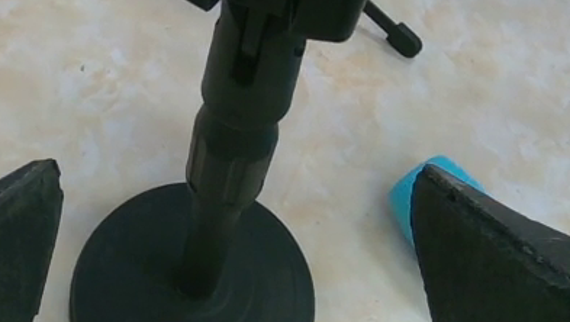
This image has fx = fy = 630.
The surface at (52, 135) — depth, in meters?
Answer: Around 0.322 m.
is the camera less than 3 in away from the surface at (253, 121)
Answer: No
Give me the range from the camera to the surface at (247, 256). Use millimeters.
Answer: Roughly 298 mm from the viewpoint.
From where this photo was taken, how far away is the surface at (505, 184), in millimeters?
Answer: Somewhere near 365 mm.
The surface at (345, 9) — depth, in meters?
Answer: Close to 0.107 m.
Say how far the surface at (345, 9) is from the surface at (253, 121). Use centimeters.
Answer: 5.6 cm or so.
